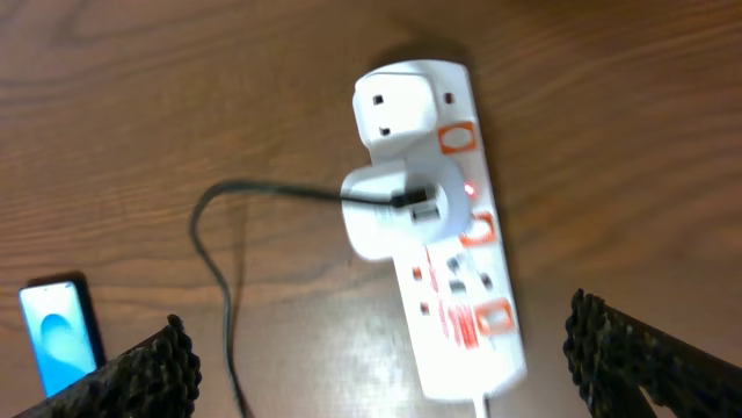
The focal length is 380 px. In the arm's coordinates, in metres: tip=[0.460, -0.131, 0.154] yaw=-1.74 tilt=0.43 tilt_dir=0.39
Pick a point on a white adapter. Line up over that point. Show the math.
White adapter: at (438, 236)
Spot straight below the gripper: (422, 250)
Offset right in the picture ~ 0.011 m
Offset up in the picture ~ 0.014 m
Picture right, in the arm's axes = (cos(yaw), sin(yaw)) = (cos(-1.74), sin(-1.74)) = (-0.168, -0.986)
Picture up, in the arm's axes = (-sin(yaw), cos(yaw)) = (0.986, -0.168)
Move = offset right * picture right + offset up * picture up = 0.011 * (-0.168, -0.986) + 0.014 * (0.986, -0.168) = (0.012, -0.013) m
New position = tip + move = (0.460, -0.131) + (0.012, -0.013) = (0.472, -0.144) m
Length of the move = sqrt(0.012**2 + (-0.013)**2) = 0.018 m
Lined up already (within 0.02 m)? 0.018 < 0.02, so yes
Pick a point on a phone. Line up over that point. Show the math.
Phone: at (55, 296)
Spot straight below the gripper: (422, 250)
Offset right in the picture ~ -0.329 m
Offset up in the picture ~ -0.063 m
Picture right, in the arm's axes = (cos(yaw), sin(yaw)) = (cos(-1.74), sin(-1.74)) = (-0.168, -0.986)
Picture up, in the arm's axes = (-sin(yaw), cos(yaw)) = (0.986, -0.168)
Move = offset right * picture right + offset up * picture up = -0.329 * (-0.168, -0.986) + (-0.063) * (0.986, -0.168) = (-0.007, 0.335) m
New position = tip + move = (0.460, -0.131) + (-0.007, 0.335) = (0.453, 0.204) m
Length of the move = sqrt((-0.007)**2 + 0.335**2) = 0.335 m
Lined up already (within 0.02 m)? 0.335 >= 0.02, so no
